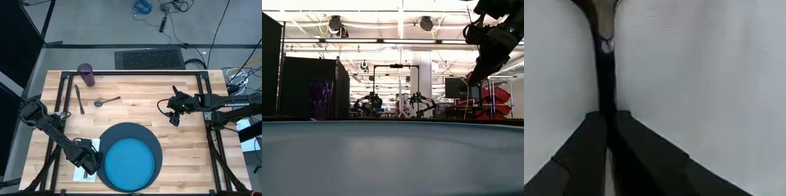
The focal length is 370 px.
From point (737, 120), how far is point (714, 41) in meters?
0.028

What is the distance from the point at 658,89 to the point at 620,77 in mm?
12

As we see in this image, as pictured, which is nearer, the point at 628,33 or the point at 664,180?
the point at 664,180

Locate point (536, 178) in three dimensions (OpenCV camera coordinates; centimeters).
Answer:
(-2.1, 1.4, 6.3)

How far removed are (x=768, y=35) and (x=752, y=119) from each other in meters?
0.027

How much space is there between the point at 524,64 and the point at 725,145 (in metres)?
0.070

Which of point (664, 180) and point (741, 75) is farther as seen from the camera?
point (741, 75)

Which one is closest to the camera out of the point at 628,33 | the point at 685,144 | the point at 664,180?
the point at 664,180

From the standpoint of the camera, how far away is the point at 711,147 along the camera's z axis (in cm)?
12.8

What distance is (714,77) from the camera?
11.8 centimetres

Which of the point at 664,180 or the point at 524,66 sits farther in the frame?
the point at 524,66

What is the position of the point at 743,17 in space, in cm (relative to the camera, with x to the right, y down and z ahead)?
(2.5, -2.3, 11.1)

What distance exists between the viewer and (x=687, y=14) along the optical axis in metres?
0.107

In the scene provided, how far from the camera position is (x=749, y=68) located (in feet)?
0.391

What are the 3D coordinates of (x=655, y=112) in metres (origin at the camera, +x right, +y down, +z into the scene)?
(0.000, 0.004, 0.118)

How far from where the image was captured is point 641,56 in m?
0.109

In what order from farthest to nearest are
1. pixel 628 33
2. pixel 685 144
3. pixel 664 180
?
pixel 685 144, pixel 628 33, pixel 664 180

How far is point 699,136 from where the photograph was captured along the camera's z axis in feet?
0.410

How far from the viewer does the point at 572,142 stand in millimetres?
80

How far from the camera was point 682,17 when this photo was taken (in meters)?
0.107

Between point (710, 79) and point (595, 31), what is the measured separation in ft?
0.130

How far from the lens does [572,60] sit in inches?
4.26
